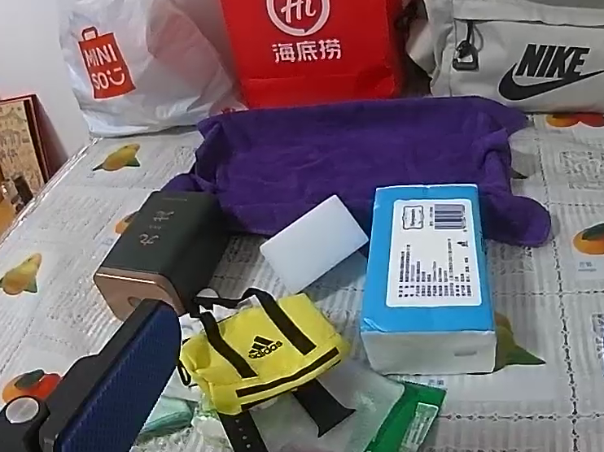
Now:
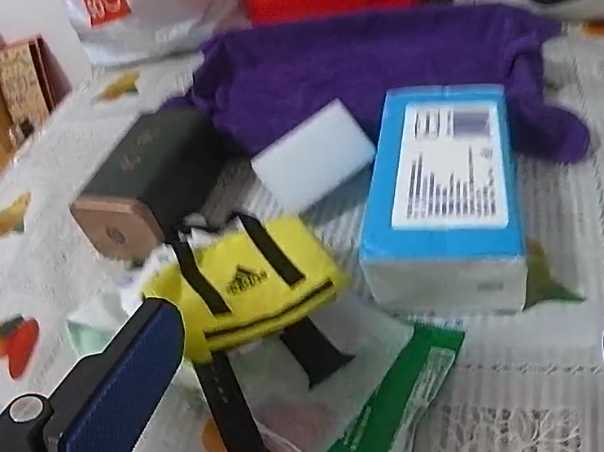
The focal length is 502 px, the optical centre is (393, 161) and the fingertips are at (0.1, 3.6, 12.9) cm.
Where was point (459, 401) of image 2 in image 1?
[442, 445]
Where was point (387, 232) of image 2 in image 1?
[382, 310]
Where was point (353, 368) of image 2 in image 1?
[354, 420]
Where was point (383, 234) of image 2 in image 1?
[379, 312]
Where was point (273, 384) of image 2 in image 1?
[288, 433]
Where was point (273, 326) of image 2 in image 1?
[288, 386]
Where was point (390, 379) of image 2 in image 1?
[385, 428]
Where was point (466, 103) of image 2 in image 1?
[445, 198]
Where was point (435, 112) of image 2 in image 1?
[420, 206]
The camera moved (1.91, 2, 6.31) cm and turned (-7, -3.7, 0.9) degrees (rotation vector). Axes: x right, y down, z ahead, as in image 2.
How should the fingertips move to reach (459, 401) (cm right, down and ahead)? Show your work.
In image 1: (442, 445)
Lens distortion: too large to triangulate
Depth: about 24.6 cm
Right of the camera: about 3.6 cm
Down from the camera: about 12.9 cm
Offset = (right, down, depth) - fingertips = (3.6, 12.9, 24.6) - (0.1, 3.6, 12.9) = (3.5, 9.3, 11.7) cm
Is that point where the fingertips would close? no
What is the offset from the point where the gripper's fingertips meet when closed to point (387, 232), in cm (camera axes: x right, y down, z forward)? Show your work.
In image 1: (382, 310)
Lens distortion: small
Corrected for the turn = (382, 310) rotated by (7, 3.7, -0.9) degrees = (416, 245)
Disparity in x = 416 - 387 = 29 px
Pixels from centre = 416 - 393 = 23 px
Depth = (focal length * move right - pixels from centre * move ahead) / disparity = (502 * 1.91 - 23 * 6.31) / 29 = (958.82 - 145.13) / 29 = 813.69 / 29 = 28.1 cm
Right of the camera = (x - centre x) * depth / focal length = (387 - 393) * 28.1 / 502 = -0.3 cm
Down from the camera = (y - centre y) * depth / focal length = (232 - 161) * 28.1 / 502 = 4.0 cm
Offset = (right, down, depth) - fingertips = (-0.3, 4.0, 28.1) - (0.1, 3.6, 12.9) = (-0.4, 0.4, 15.2) cm
Is that point where the fingertips would close? no
